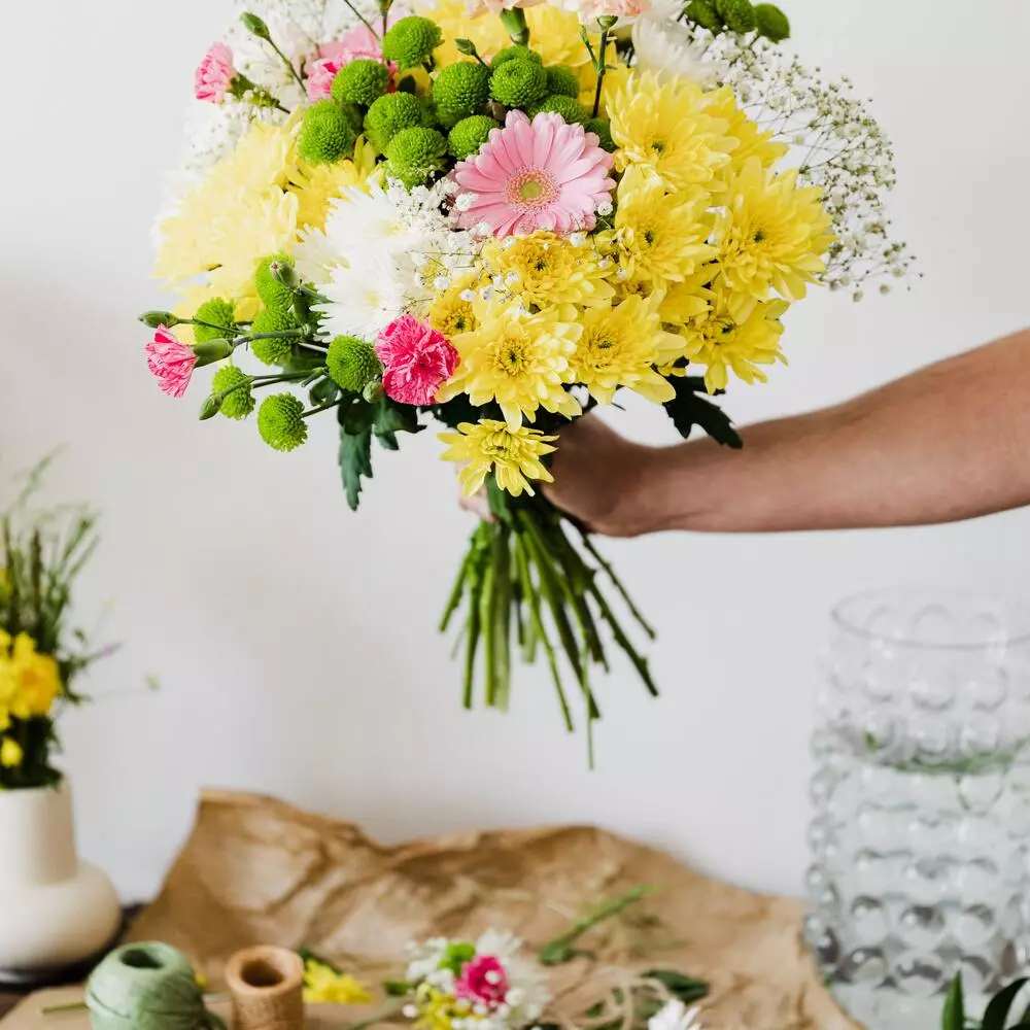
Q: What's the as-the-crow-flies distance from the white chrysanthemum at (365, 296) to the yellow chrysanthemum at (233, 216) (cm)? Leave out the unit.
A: 11
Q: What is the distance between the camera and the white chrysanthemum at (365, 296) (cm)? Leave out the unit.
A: 101
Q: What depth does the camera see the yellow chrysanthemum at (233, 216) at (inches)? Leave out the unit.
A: 42
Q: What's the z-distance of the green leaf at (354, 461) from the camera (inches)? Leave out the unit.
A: 44
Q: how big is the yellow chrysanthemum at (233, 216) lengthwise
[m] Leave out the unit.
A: 0.11
